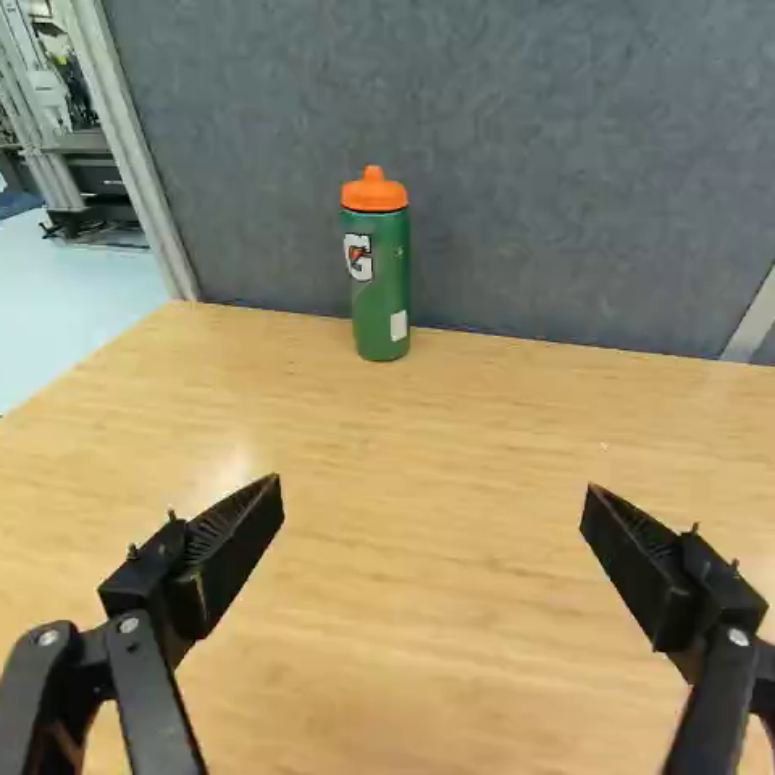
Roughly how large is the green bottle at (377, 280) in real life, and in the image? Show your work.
Physical size ≈ 21.6 cm
Opposite edges: (372, 165), (381, 360)
Size in pixels = sqrt((381 - 372)^2 + (360 - 165)^2) = 195 px
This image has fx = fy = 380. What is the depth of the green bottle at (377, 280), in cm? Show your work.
Depth = focal length * physical size / size in pixels = 380 * 21.6 / 195 = 42.1 cm
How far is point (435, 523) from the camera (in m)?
0.33
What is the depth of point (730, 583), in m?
0.11
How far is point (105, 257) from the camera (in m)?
2.45
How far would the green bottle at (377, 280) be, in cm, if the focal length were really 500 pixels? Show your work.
Depth = focal length * physical size / size in pixels = 500 * 21.6 / 195 = 55.4 cm
